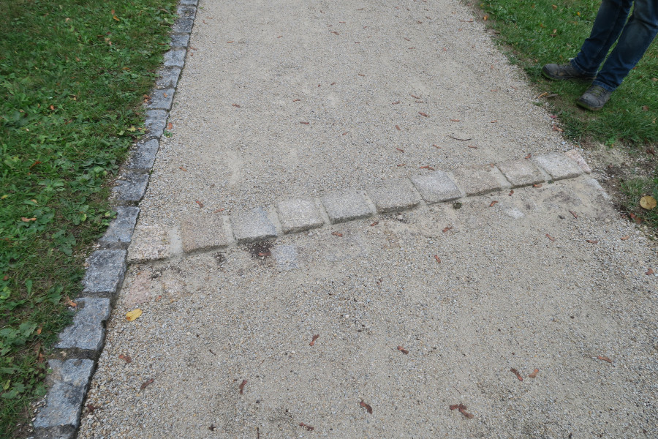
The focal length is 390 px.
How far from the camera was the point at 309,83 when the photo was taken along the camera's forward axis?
4.18 metres

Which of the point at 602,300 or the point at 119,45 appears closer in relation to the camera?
the point at 602,300

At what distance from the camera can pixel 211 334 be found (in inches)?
92.4

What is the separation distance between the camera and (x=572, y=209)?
3.16 meters

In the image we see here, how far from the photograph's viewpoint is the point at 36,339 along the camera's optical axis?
219 cm

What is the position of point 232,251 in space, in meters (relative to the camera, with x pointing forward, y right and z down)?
(2.75, -0.69, 0.23)

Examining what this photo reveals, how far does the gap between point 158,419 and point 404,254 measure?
1.82 m

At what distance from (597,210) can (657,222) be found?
421 millimetres

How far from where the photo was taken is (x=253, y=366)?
7.28 ft

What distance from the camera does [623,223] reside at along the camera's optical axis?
3.08m

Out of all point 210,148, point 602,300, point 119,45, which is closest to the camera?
point 602,300

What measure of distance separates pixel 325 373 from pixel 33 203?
7.86 feet

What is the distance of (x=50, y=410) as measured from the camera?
1.96 meters

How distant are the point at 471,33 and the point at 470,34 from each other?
1.7 inches

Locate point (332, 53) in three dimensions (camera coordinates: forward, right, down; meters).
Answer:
(4.64, 0.04, -2.00)

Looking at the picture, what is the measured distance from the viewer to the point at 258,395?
6.93 feet

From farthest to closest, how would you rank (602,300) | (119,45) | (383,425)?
(119,45) → (602,300) → (383,425)

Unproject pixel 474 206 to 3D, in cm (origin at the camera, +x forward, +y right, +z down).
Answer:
(315, 119, -10)

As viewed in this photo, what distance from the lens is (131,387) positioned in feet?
6.93

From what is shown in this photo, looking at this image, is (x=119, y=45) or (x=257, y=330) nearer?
(x=257, y=330)

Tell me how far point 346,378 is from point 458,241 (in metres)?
1.35

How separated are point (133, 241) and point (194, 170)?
82cm

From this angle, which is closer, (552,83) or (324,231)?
(324,231)
